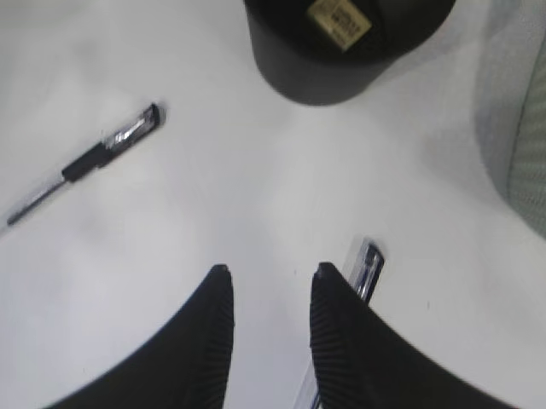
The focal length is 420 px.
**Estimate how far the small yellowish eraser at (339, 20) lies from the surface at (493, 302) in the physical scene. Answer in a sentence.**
It's about 19.0 cm.

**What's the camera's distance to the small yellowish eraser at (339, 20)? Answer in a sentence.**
The camera is 23.4 cm from the small yellowish eraser at (339, 20).

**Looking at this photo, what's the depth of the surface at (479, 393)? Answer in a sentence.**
The camera is 6.3 cm from the surface at (479, 393).

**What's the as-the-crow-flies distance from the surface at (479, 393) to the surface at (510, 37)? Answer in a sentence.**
I get 24.8 cm.

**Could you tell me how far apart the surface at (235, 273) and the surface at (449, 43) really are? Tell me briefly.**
Roughly 18.8 cm.

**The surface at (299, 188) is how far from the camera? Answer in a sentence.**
It's roughly 25.2 cm from the lens.

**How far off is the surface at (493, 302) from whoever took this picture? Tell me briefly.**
Estimated at 25.5 cm.

